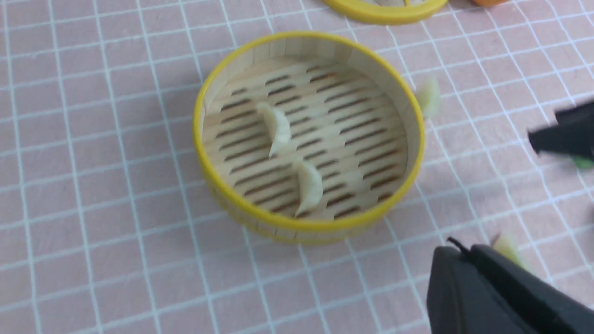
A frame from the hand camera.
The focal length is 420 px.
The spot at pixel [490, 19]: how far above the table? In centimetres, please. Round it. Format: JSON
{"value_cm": 0}
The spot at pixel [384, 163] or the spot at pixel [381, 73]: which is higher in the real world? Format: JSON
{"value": "spot at pixel [381, 73]"}
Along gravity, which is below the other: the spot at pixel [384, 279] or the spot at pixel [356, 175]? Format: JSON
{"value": "spot at pixel [384, 279]"}
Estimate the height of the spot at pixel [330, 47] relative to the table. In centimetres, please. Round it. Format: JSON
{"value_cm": 4}
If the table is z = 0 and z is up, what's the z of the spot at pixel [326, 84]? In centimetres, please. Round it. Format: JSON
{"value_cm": 3}
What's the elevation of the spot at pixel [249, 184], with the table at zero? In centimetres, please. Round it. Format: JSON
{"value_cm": 3}
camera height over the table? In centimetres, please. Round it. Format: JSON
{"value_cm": 41}
